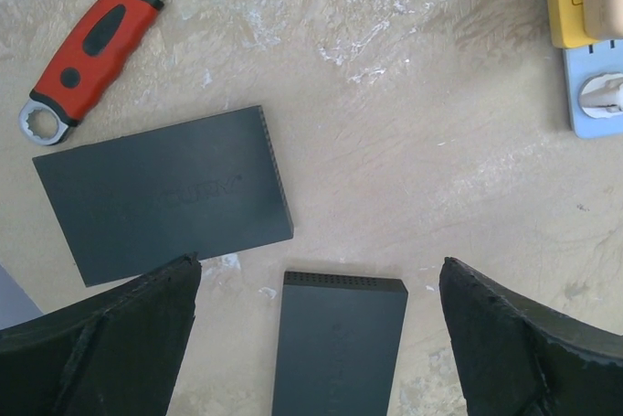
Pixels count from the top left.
The yellow block, left of the hand or right of it?
(A) right
(B) left
(A) right
how far till the fingertips are even with the yellow block
(A) 14.5 centimetres
(B) 7.2 centimetres
(A) 14.5 centimetres
